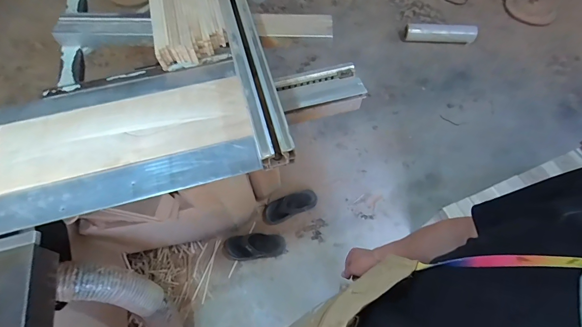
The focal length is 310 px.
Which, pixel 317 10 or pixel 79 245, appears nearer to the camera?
pixel 79 245

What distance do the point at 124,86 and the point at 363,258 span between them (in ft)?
2.537

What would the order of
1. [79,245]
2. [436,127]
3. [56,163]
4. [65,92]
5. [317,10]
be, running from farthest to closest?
[317,10] → [436,127] → [79,245] → [65,92] → [56,163]

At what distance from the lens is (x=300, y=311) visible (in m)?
1.350

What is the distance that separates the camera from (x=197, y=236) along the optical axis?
4.816ft

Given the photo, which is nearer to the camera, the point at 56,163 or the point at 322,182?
the point at 56,163

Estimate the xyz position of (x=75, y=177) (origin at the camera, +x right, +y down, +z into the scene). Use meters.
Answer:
(-0.500, 0.031, 0.711)

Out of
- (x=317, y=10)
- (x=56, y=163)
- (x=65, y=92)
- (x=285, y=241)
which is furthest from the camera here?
(x=317, y=10)

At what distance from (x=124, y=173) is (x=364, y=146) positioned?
1407mm

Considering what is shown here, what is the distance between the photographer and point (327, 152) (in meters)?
1.783

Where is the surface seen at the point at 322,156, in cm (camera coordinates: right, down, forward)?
(17.9, -3.8, 176.0)

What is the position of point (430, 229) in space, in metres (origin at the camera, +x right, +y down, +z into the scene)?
(0.253, 0.120, 0.557)

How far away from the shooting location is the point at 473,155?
1.860 metres

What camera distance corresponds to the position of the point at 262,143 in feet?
2.170

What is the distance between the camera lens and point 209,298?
1395mm

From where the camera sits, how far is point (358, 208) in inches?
64.22

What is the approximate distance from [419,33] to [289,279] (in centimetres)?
199.0

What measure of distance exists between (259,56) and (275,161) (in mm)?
287

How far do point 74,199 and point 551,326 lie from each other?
2.624 feet

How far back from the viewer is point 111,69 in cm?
211.4

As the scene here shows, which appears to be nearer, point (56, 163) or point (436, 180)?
point (56, 163)

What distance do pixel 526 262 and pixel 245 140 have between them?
60.5cm

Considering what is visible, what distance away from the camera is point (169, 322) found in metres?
1.217
